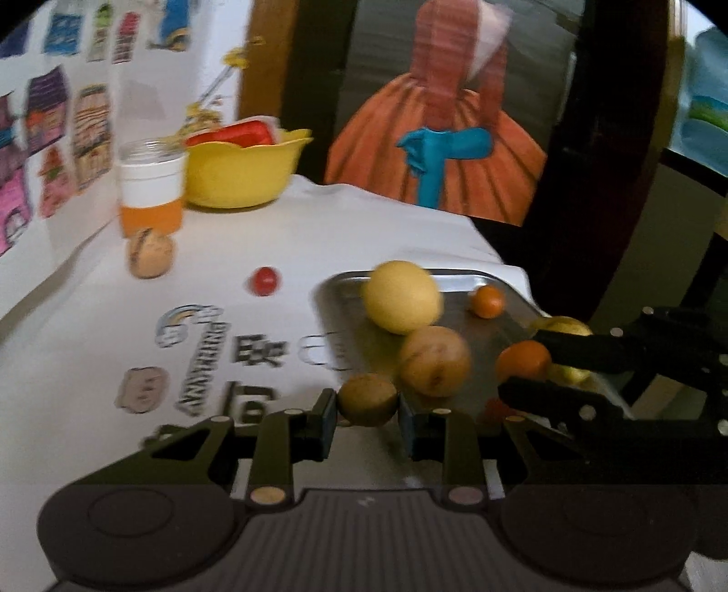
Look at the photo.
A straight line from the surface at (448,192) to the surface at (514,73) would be 39.2 cm long.
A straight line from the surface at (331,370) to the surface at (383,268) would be 8.4 cm long.
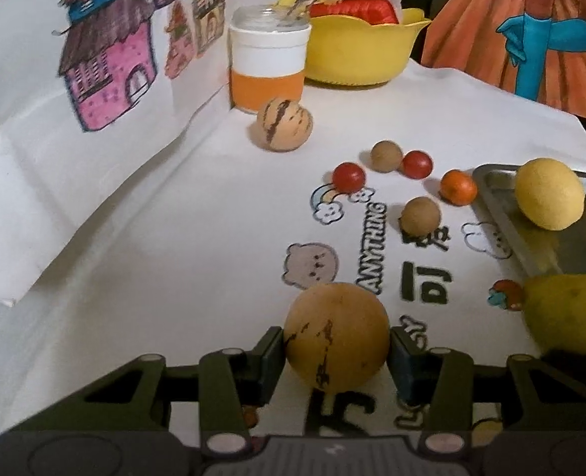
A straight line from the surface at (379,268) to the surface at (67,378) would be 19.1 cm long.
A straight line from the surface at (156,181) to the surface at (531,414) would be 27.7 cm long.
